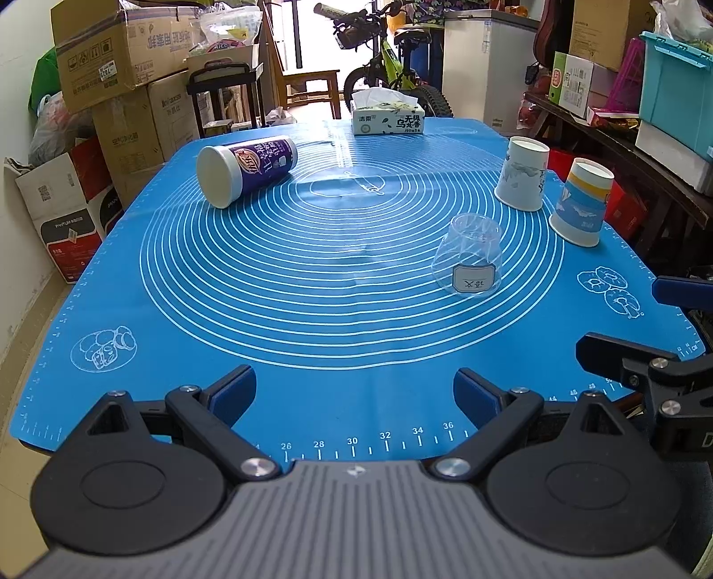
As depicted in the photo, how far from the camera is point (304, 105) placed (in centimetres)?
216.4

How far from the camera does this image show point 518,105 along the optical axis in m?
1.27

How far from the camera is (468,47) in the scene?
130.7cm

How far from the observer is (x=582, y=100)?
2.594 ft

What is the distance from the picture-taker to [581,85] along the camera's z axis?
768mm

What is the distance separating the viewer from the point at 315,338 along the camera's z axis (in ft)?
0.79

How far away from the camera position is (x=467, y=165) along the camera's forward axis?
1.552ft

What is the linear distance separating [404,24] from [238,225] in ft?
7.78

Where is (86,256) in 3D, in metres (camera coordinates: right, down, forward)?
(-0.996, -0.125, 0.914)

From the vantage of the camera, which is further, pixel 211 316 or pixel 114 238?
pixel 114 238

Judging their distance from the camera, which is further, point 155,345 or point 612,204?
point 612,204

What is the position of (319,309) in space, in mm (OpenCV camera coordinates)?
(-31, 15, 263)

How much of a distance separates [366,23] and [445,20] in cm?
67.2

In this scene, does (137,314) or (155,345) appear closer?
(155,345)

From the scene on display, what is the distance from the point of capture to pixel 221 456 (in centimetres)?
6.2

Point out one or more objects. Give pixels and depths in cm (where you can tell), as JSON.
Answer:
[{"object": "clear cup", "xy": [469, 260]}, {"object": "tissue box", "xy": [387, 118], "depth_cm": 55.6}, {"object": "blue-and-yellow paper cup", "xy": [581, 201], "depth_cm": 29.5}, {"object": "white paper cup", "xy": [521, 173], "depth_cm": 34.8}, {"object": "blue mat", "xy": [312, 275], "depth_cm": 29.2}, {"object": "purple cup", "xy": [247, 169], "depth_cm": 36.7}]

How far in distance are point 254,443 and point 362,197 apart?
30.5cm

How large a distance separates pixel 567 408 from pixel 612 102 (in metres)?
1.15
